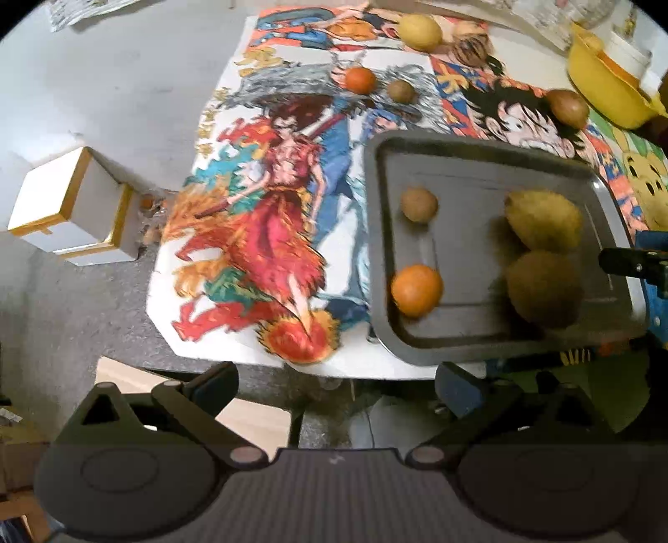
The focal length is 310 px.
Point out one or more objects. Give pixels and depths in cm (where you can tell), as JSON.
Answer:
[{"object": "yellow bowl", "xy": [605, 87]}, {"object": "yellow pear", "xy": [418, 32], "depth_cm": 28.1}, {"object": "small brown fruit", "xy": [418, 204], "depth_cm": 21.6}, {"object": "brown kiwi-like fruit", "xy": [542, 290], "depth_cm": 17.8}, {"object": "brown pear", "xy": [566, 107], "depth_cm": 25.6}, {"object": "metal tray", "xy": [467, 163], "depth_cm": 25.8}]

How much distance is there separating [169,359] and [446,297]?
85.7 cm

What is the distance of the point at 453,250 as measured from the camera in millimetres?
230

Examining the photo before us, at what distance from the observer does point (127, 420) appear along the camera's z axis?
0.204ft

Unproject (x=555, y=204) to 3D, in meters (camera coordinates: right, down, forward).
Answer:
(0.171, -0.066, 0.192)

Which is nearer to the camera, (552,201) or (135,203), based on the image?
(552,201)

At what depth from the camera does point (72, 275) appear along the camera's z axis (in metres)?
0.884

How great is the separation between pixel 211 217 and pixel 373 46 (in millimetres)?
311

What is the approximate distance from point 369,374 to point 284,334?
0.064 meters

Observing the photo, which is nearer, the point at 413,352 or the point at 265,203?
the point at 413,352

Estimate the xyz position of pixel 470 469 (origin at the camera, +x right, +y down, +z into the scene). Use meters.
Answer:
(0.027, 0.037, 0.051)

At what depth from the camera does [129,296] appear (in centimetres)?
86.2

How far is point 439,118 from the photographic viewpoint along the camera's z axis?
10.72 inches

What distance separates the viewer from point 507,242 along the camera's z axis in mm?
234

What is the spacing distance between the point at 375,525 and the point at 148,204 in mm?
1093

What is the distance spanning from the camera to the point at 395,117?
265mm

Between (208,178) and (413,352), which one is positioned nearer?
(413,352)

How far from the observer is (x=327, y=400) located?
727mm
